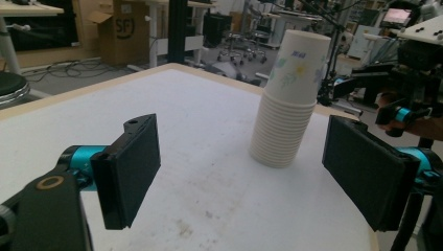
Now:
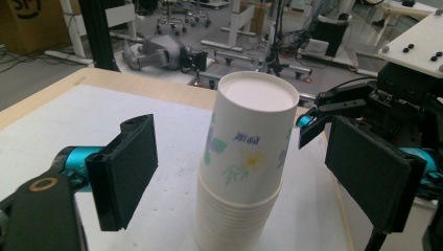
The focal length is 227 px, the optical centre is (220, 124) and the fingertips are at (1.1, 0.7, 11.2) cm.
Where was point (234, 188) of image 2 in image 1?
[286, 90]
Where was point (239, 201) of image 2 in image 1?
[288, 101]
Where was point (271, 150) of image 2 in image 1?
[311, 64]
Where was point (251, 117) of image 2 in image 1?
[302, 41]
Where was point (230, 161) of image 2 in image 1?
[286, 71]
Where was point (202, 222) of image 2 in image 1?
[258, 127]
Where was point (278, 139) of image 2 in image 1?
[316, 59]
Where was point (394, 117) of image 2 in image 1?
[408, 82]
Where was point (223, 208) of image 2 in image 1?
[276, 107]
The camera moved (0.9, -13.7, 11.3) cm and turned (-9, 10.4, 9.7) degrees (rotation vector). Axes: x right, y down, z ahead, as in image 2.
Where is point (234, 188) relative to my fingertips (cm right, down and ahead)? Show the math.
Match in image 1: (286, 90)
Lens distortion: small
With the camera's turn undone = (286, 90) rotated by (9, -10.4, -9.7) degrees = (235, 47)
Parallax in y = 47 - 188 = -141 px
Pixels from centre = 47 - 124 = -77 px
Depth = (focal length * move down - pixels from centre * move ahead) / parallax = (227 * (-13.7) - (-77) * 11.3) / (-141) = (-3109.9 - (-870.1)) / (-141) = -2239.8 / (-141) = 15.9 cm
Right of the camera = (x - centre x) * depth / focal length = (234 - 220) * 15.9 / 227 = 1.0 cm
Down from the camera = (y - centre y) * depth / focal length = (188 - 124) * 15.9 / 227 = 4.5 cm
From the fingertips = (right, down, depth) - fingertips = (1.0, 4.5, 15.9) - (1.1, 0.7, 11.2) = (-0.1, 3.8, 4.7) cm
If I closed now, would that point be between the fingertips? no
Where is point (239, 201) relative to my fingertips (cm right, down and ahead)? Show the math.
Match in image 1: (288, 101)
Lens distortion: small
With the camera's turn undone = (288, 101) rotated by (9, -10.4, -9.7) degrees = (239, 58)
Parallax in y = 58 - 201 = -143 px
Pixels from centre = 58 - 124 = -66 px
Depth = (focal length * move down - pixels from centre * move ahead) / parallax = (227 * (-13.7) - (-66) * 11.3) / (-143) = (-3109.9 - (-745.8)) / (-143) = -2364.1 / (-143) = 16.5 cm
Right of the camera = (x - centre x) * depth / focal length = (239 - 220) * 16.5 / 227 = 1.4 cm
Down from the camera = (y - centre y) * depth / focal length = (201 - 124) * 16.5 / 227 = 5.6 cm
From the fingertips = (right, down, depth) - fingertips = (1.4, 5.6, 16.5) - (1.1, 0.7, 11.2) = (0.3, 4.9, 5.3) cm
If I closed now, would that point be between the fingertips? no
